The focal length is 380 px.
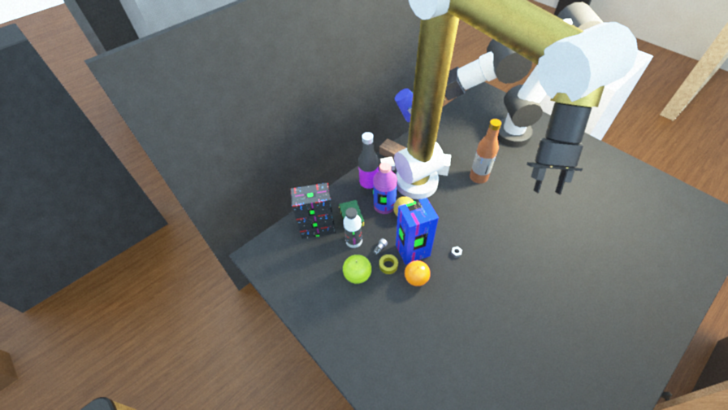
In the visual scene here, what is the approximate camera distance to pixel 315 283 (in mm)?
1047

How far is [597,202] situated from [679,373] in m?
0.988

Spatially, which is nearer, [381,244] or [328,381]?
[381,244]

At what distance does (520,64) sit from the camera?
3.370 feet

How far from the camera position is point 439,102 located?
953mm

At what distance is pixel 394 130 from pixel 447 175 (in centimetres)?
79.4

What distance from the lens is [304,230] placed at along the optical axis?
110.4 centimetres

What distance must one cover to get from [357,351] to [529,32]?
776 mm

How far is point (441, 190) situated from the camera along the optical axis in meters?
1.234

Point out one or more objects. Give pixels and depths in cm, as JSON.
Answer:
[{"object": "block", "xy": [390, 149], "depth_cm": 131.2}, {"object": "box", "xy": [415, 230], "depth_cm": 94.7}, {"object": "bottle", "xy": [384, 189], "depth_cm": 109.2}]

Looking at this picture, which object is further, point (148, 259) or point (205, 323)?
point (148, 259)

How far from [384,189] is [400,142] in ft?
1.139

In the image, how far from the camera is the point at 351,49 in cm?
144.7

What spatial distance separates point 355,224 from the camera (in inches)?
40.51

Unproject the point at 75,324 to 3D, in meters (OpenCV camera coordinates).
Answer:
(-1.348, 0.561, 1.777)

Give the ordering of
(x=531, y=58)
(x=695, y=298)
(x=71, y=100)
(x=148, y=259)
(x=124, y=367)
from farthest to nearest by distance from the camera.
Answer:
1. (x=148, y=259)
2. (x=124, y=367)
3. (x=71, y=100)
4. (x=695, y=298)
5. (x=531, y=58)

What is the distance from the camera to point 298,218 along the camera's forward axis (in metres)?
1.054

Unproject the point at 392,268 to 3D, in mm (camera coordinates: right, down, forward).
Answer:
(79, 176, 1046)
